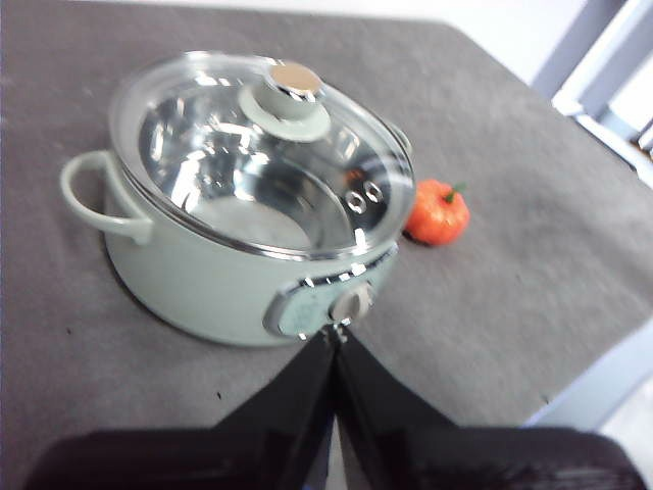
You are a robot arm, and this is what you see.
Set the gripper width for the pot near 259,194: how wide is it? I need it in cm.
23.8cm
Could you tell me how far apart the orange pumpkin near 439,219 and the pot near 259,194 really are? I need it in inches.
8.0in
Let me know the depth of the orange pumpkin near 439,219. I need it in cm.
52.5cm
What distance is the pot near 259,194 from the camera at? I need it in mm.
495mm
